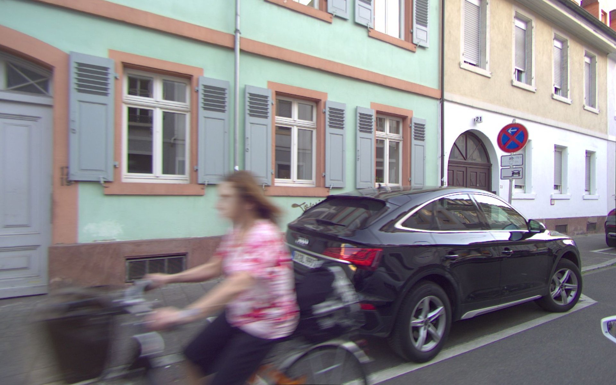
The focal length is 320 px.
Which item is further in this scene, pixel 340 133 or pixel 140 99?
pixel 340 133

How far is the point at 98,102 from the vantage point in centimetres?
463

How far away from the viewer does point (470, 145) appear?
10752 millimetres

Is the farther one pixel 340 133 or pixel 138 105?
pixel 340 133

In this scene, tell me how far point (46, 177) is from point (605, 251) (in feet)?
42.5

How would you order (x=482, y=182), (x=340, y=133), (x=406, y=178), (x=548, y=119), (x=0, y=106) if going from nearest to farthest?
(x=0, y=106)
(x=340, y=133)
(x=406, y=178)
(x=482, y=182)
(x=548, y=119)

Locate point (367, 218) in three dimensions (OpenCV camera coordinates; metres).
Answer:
(0.55, 0.23, 3.05)

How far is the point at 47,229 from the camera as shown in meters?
4.39

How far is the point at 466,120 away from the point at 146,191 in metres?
8.52

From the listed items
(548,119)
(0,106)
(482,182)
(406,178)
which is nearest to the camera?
(0,106)

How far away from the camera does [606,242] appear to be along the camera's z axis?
33.7 feet

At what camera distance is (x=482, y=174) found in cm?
1002

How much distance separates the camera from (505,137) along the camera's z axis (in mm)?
6432

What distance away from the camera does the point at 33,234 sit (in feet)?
14.8

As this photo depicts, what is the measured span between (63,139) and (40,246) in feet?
4.96

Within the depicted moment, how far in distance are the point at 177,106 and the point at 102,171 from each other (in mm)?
1573

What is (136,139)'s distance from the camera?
10.1 meters

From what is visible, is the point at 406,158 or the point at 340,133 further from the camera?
the point at 406,158

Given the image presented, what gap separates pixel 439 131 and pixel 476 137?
7.30 ft

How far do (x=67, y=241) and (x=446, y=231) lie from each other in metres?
5.02

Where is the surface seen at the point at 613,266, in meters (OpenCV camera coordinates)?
(7.07, 1.60, 7.36)

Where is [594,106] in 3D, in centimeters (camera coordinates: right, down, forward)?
(1240, -369, 1375)

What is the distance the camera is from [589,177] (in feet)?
44.8
